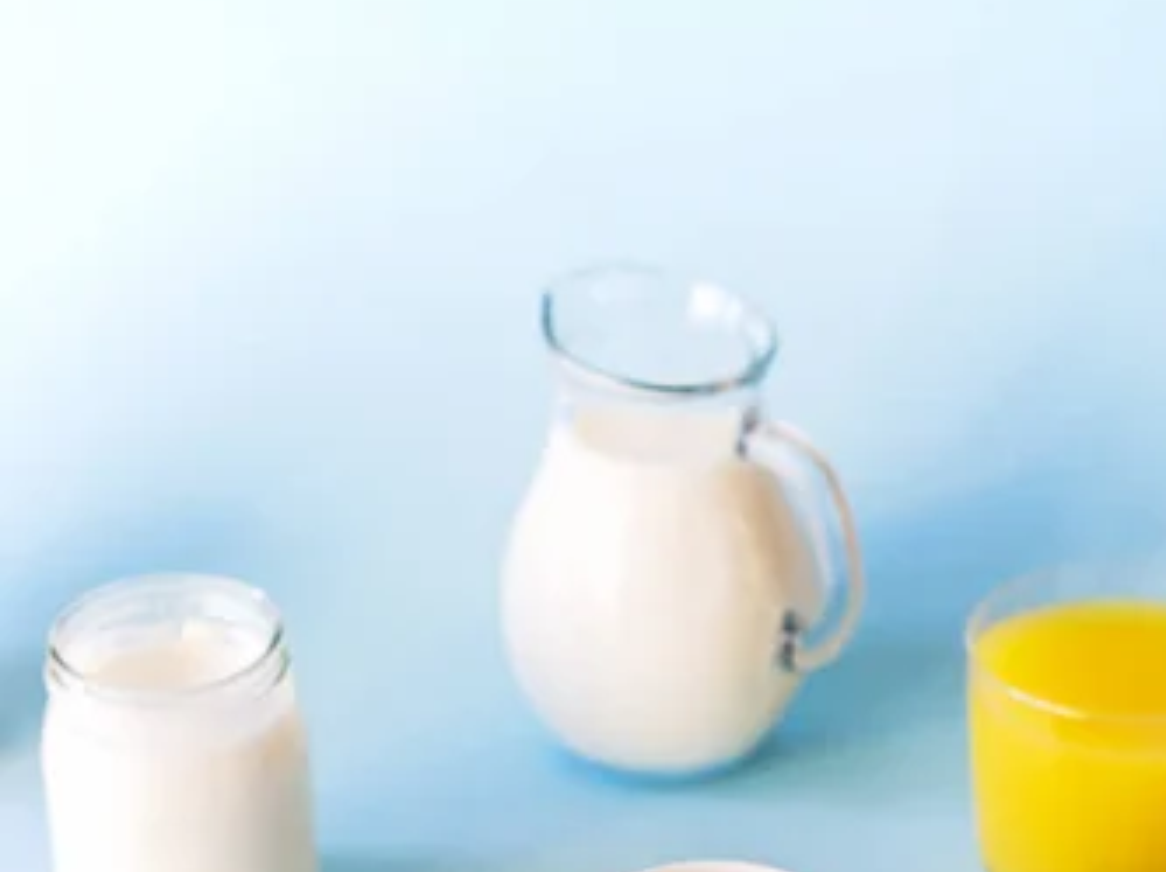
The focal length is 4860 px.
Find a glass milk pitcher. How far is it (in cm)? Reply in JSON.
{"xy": [670, 534], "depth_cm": 121.8}
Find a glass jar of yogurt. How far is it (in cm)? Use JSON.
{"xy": [176, 779], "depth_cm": 114.9}
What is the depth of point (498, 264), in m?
1.395
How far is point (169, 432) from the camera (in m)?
1.401
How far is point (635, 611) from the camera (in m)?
1.227
